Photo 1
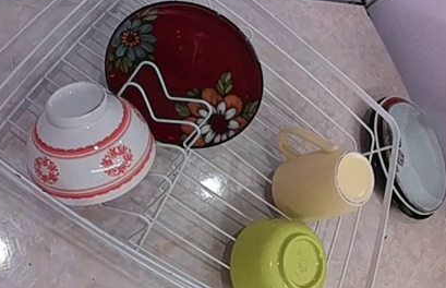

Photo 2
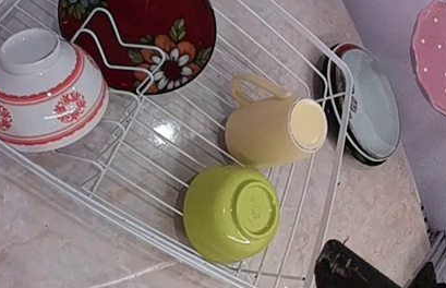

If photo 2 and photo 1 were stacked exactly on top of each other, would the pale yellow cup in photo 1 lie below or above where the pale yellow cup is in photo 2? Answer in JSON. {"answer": "below"}
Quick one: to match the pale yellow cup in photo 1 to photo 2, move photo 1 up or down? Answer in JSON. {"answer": "up"}
